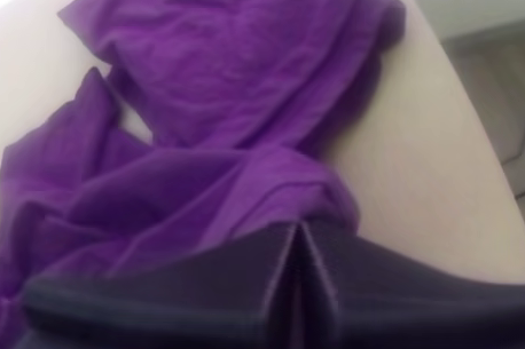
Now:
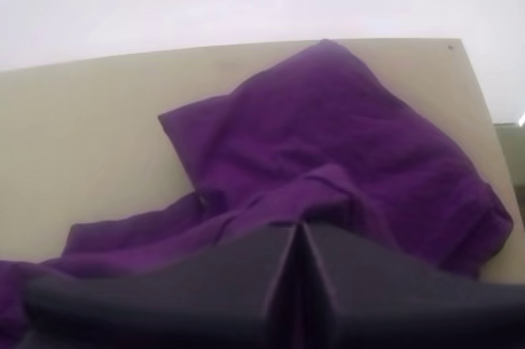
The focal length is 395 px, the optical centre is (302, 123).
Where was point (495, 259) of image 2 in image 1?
[394, 51]
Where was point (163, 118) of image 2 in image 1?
[61, 13]
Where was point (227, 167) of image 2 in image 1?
[119, 27]
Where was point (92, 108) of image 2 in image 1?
[9, 40]
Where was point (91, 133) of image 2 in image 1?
[11, 59]
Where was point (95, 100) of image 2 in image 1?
[10, 32]
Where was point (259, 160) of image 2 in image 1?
[146, 13]
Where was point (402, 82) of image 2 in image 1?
out of view
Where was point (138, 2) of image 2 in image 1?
out of view
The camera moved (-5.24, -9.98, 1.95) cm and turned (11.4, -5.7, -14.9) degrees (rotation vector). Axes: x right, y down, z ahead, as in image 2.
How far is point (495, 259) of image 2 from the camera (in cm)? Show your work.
In image 1: (394, 51)
Lens distortion: too large to triangulate
Depth by eye ~ 32.4 cm
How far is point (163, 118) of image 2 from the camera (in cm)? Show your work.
In image 1: (61, 13)
Lens distortion: too large to triangulate
Depth by eye ~ 38.6 cm
